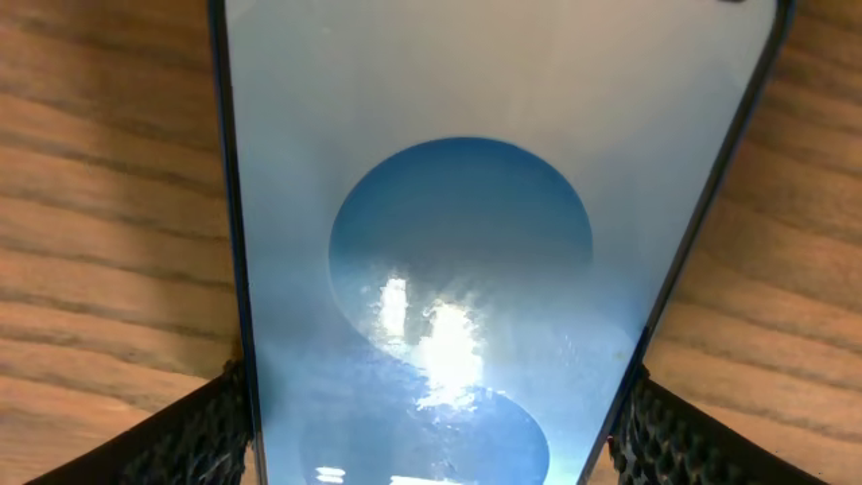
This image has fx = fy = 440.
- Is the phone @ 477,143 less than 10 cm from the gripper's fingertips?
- Yep
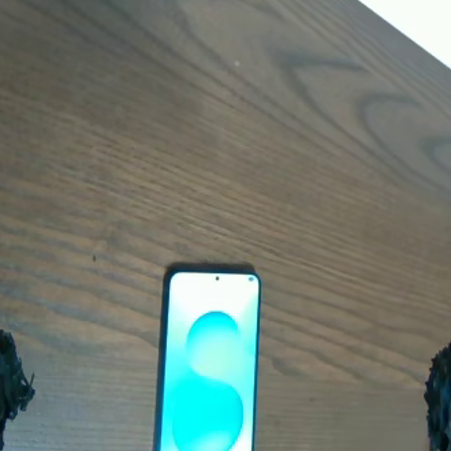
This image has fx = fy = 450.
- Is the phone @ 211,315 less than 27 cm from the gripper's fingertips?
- Yep
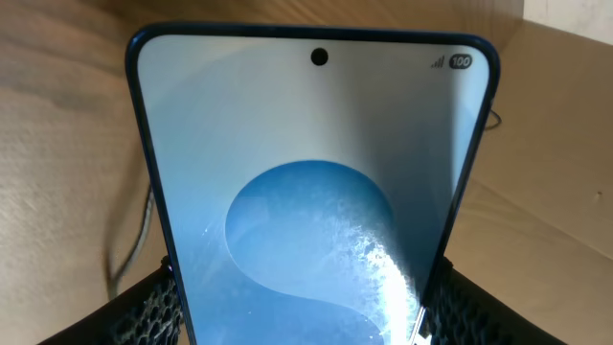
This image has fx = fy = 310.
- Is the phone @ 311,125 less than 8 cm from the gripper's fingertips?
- Yep
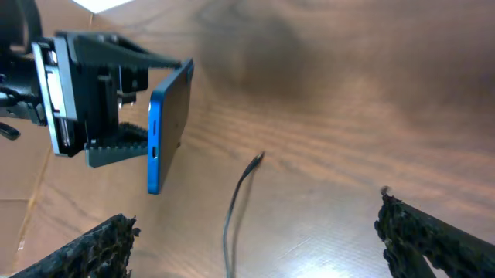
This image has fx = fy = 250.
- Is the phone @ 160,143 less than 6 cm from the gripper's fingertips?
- Nope
